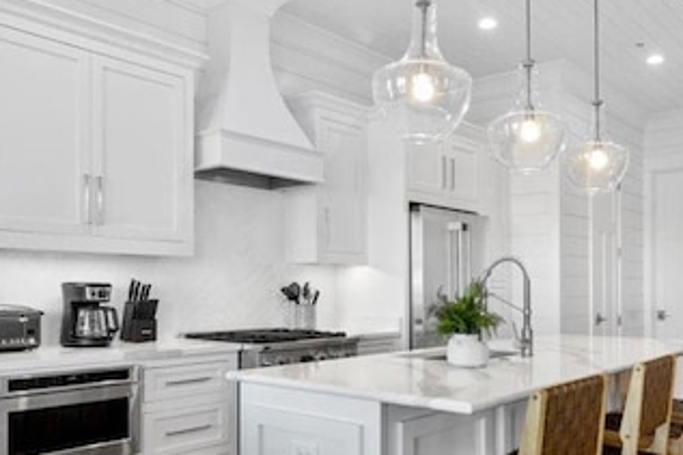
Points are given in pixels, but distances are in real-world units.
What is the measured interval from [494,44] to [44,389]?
386 cm

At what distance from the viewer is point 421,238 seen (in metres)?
4.79

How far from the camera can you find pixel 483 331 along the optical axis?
8.78 ft

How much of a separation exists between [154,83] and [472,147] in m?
2.57

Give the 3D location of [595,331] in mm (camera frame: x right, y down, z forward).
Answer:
(2255, 915, 5898)

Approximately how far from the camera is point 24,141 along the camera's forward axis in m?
3.30

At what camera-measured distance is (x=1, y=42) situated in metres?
3.26

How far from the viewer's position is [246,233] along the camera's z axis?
448cm

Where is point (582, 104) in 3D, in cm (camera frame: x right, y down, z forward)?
(208, -104, 595)

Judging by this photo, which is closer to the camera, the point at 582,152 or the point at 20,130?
the point at 20,130

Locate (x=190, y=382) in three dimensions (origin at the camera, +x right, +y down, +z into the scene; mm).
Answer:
(-738, 776, 3441)

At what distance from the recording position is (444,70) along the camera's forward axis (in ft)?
9.35

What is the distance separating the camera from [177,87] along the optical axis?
12.8ft

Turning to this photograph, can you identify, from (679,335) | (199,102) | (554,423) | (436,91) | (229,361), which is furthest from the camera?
(679,335)

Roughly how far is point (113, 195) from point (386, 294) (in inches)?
77.6

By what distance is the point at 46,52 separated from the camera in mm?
3387

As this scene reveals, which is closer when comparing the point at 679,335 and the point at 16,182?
the point at 16,182

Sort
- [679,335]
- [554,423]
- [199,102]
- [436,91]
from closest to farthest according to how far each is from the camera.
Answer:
[554,423], [436,91], [199,102], [679,335]

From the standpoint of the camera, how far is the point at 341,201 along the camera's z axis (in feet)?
15.4

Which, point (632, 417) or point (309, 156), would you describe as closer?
point (632, 417)

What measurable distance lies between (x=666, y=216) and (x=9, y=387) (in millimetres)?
6165

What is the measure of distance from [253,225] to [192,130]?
80cm

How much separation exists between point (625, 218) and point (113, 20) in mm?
4861
